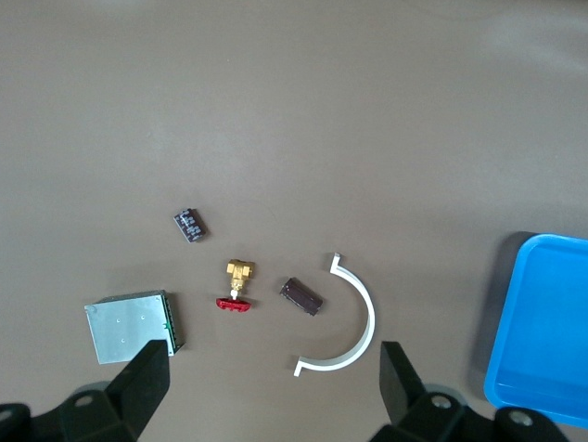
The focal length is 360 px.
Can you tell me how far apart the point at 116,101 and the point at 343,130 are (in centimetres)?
35.4

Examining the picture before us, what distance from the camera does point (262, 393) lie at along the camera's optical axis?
0.58 metres

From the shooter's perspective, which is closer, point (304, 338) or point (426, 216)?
point (426, 216)

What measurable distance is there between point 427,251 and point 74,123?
58.1 centimetres

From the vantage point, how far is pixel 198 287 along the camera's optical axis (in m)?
0.57

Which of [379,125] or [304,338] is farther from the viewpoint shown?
[304,338]

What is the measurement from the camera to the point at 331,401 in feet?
1.87

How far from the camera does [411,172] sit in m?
0.52

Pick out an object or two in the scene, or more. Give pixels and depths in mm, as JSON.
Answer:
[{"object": "dark brown block", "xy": [302, 295], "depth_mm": 533}, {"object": "metal box", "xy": [134, 323], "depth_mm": 552}]

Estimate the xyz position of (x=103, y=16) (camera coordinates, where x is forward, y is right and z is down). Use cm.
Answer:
(54.7, -29.0, -31.1)

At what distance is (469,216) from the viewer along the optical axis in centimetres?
51.7

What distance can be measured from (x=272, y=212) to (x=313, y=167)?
0.09 m

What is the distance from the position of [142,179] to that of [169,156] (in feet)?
0.19

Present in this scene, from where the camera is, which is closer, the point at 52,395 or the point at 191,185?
the point at 191,185

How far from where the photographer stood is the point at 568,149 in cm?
49.4

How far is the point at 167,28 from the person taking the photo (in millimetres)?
539

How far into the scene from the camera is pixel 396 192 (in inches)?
20.70

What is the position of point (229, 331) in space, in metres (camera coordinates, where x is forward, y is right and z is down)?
(0.577, -0.104, 0.179)
